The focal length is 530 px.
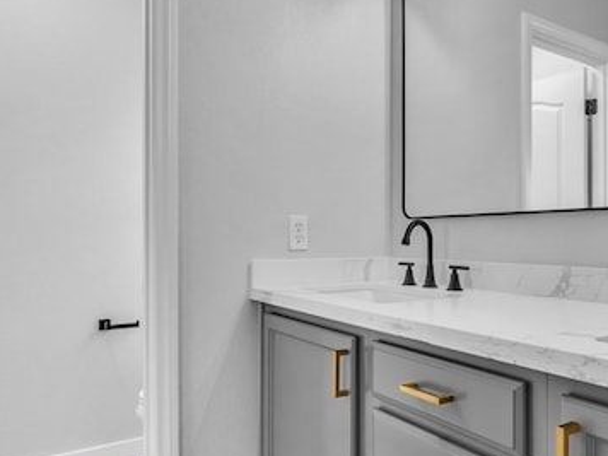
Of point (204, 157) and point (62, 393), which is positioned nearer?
point (204, 157)

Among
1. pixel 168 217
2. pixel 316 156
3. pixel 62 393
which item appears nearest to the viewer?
pixel 168 217

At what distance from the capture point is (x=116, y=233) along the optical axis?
8.01ft

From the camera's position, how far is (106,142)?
2426mm

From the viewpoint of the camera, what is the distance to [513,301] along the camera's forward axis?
1.35 m

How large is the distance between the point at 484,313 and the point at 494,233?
554 millimetres

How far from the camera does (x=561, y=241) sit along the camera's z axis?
1.42 metres

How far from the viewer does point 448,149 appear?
5.71ft

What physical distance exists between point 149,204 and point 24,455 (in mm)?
1436

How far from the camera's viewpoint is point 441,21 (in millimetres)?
1761

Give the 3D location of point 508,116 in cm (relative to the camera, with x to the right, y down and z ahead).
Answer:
(61, -33, 156)

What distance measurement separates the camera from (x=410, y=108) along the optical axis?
6.15 ft

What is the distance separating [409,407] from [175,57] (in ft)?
3.73

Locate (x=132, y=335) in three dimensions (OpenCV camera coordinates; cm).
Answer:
(-80, 51, 248)

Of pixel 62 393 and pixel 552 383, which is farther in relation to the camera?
pixel 62 393

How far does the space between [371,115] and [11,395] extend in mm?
1842

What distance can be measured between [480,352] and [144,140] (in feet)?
3.63

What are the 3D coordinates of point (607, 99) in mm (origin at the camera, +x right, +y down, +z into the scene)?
(760, -320, 1296)

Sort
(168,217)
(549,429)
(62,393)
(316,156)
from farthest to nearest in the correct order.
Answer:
(62,393) > (316,156) > (168,217) > (549,429)

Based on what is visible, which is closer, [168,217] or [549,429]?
[549,429]

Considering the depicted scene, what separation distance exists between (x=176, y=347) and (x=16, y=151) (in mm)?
1279

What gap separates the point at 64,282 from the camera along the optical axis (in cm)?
232

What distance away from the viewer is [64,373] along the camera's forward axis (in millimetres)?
2313
